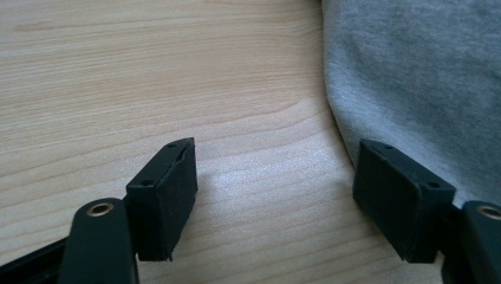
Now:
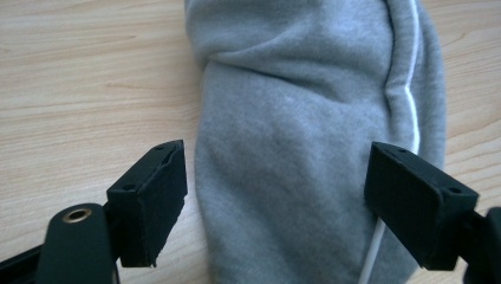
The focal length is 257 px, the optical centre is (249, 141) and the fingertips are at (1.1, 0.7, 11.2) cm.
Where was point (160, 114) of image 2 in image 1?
[267, 29]
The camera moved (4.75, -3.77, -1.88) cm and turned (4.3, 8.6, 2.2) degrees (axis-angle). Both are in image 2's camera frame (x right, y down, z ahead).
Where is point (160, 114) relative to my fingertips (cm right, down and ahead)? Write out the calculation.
Match in image 1: (267, 29)
Lens distortion: small
Without the rotation = (267, 29) rotated by (-4.3, -8.6, -2.2) degrees = (225, 51)
Disparity in x = 225 − 160 = 65 px
Pixels from centre = 225 − 249 = -24 px
Depth = (focal length × move right − pixels from centre × move ahead) / disparity = (257 × 4.75 − (-24) × (-1.88)) / 65 = (1220.75 − 45.12) / 65 = 1175.63 / 65 = 18.1 cm
Right of the camera = (x − centre x) × depth / focal length = (160 − 249) × 18.1 / 257 = -6.3 cm
Down from the camera = (y − centre y) × depth / focal length = (114 − 141) × 18.1 / 257 = -1.9 cm
Offset = (right, down, depth) − fingertips = (-6.3, -1.9, 18.1) − (1.1, 0.7, 11.2) = (-7.4, -2.6, 6.9) cm
Is that point where the fingertips would close? no
